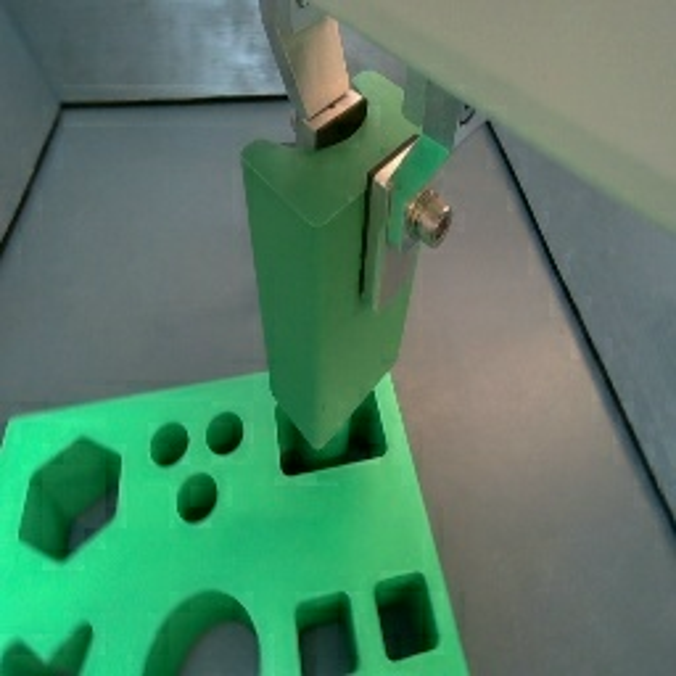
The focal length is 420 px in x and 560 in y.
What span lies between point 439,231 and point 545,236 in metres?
0.341

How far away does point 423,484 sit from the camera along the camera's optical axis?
0.280m

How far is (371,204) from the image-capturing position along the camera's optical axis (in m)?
0.116

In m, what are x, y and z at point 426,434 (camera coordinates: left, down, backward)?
(-0.069, 0.050, -0.297)

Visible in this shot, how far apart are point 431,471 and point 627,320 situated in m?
0.187

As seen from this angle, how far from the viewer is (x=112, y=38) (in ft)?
1.575

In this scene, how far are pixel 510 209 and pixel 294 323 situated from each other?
1.177 feet

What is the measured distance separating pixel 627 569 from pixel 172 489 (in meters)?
0.276

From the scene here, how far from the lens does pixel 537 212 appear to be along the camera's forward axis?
0.411 meters

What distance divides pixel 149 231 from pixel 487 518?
0.345 m

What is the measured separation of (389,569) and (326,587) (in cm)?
3.2

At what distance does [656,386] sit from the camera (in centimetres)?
29.6

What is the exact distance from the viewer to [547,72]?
0.056 meters

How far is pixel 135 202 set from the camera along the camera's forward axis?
1.360 feet

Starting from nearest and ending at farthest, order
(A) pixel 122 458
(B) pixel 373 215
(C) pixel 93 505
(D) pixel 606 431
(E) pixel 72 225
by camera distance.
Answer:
(B) pixel 373 215 < (A) pixel 122 458 < (C) pixel 93 505 < (D) pixel 606 431 < (E) pixel 72 225

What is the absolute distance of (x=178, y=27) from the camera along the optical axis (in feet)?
1.598

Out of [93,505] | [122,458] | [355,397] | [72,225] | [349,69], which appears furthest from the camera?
[349,69]

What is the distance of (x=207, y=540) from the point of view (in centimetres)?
21.0

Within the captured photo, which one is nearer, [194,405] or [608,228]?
[194,405]

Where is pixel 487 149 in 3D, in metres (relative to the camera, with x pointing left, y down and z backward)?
(-0.182, -0.167, -0.477)

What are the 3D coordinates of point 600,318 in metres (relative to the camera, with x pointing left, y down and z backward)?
(-0.223, -0.014, -0.337)

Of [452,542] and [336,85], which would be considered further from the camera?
[452,542]

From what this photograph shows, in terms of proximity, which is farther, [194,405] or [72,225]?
[72,225]
